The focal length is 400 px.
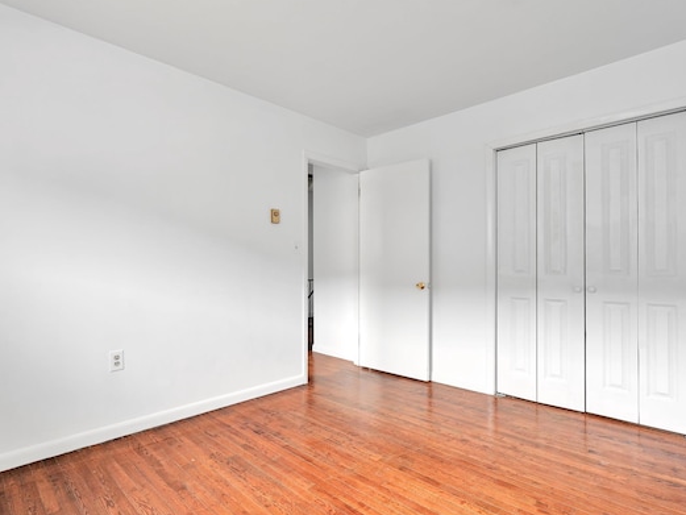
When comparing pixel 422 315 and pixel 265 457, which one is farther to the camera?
pixel 422 315

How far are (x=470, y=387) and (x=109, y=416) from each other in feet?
9.51

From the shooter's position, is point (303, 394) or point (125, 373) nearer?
point (125, 373)

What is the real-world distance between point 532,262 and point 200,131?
2.85 meters

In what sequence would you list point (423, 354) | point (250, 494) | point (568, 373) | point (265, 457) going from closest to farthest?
1. point (250, 494)
2. point (265, 457)
3. point (568, 373)
4. point (423, 354)

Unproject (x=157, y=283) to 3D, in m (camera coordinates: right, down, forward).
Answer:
(-1.30, 0.18, 2.70)

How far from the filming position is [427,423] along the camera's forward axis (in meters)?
2.90

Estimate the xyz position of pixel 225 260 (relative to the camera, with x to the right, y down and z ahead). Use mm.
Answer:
(-940, 22, 3115)

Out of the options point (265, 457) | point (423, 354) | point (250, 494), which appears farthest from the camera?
point (423, 354)

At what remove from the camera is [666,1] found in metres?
2.29

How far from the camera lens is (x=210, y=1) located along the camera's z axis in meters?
2.11

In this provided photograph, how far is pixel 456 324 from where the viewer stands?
12.4ft

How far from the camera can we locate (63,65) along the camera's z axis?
2273 mm

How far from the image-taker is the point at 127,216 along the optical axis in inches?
100

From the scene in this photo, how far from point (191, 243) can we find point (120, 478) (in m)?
1.54

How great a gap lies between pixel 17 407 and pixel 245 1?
2559mm

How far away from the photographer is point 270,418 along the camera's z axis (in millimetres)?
2921

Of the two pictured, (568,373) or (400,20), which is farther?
(568,373)

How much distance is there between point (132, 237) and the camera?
101 inches

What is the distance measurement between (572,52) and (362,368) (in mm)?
3318

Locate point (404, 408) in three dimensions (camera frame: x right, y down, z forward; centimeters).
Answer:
(47, 119, 318)

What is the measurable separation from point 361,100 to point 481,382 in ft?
8.80

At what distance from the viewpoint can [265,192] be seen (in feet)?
11.2
